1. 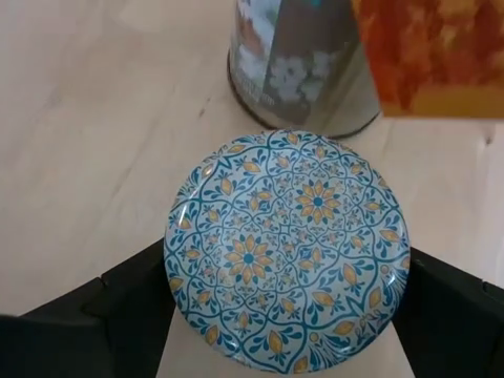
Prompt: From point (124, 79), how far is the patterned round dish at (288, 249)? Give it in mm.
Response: roughly 113 millimeters

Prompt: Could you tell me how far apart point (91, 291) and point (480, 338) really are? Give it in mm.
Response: roughly 76 millimeters

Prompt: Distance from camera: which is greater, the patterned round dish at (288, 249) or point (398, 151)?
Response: point (398, 151)

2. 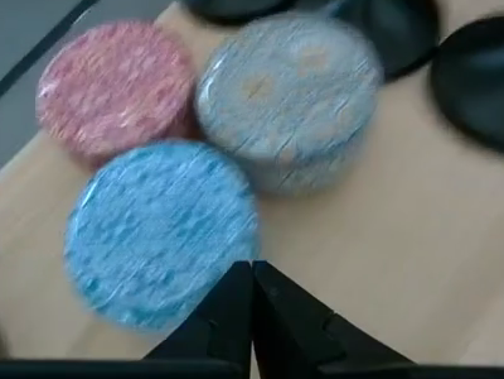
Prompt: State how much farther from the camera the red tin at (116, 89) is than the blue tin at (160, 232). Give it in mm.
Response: roughly 28 millimeters

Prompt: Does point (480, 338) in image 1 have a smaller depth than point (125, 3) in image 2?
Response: yes

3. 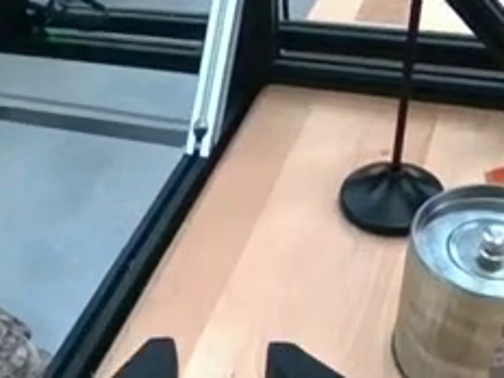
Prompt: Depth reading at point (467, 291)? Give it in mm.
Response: roughly 316 millimeters

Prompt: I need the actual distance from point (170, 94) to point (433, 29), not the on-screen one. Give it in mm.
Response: roughly 1558 millimeters

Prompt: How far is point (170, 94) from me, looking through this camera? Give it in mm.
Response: roughly 2150 millimeters

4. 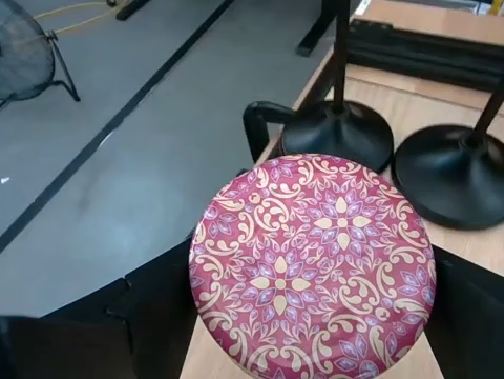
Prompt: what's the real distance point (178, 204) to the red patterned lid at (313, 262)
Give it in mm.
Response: roughly 1427 millimeters

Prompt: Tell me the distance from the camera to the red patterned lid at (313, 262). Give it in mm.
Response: roughly 82 millimeters

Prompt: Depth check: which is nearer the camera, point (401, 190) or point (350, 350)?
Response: point (350, 350)

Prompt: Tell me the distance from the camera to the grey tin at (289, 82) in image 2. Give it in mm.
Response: roughly 142 millimeters

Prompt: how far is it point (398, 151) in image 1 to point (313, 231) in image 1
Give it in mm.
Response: roughly 92 millimeters

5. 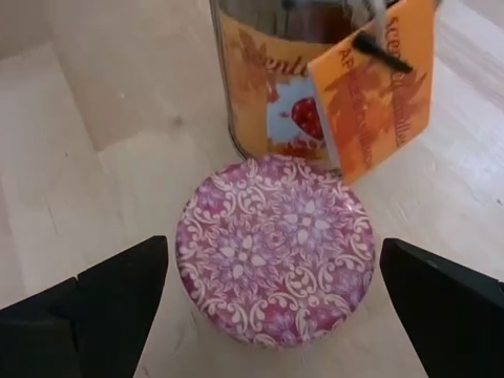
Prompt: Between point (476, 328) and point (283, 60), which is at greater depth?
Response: point (283, 60)

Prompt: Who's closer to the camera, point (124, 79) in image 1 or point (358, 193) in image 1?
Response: point (358, 193) in image 1

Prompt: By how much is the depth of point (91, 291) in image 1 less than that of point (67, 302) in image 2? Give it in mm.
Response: 89 millimeters

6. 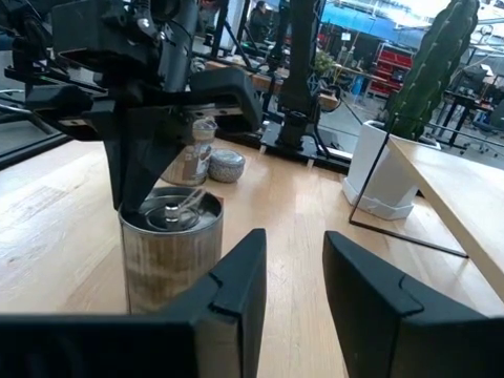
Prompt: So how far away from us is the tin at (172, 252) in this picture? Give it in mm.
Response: roughly 225 millimeters

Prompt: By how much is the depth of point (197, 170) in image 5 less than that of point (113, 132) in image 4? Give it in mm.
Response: 1624 millimeters

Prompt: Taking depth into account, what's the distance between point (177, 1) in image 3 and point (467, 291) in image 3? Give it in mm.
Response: roughly 2351 millimeters

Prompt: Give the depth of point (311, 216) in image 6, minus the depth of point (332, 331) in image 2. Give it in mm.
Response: 448 millimeters

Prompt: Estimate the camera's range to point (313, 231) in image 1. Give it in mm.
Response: roughly 83 millimeters

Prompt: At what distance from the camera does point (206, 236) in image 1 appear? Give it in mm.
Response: roughly 84 millimeters

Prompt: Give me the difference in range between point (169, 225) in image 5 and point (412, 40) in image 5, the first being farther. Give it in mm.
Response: roughly 59 millimeters

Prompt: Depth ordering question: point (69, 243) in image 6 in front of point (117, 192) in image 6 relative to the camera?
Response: no

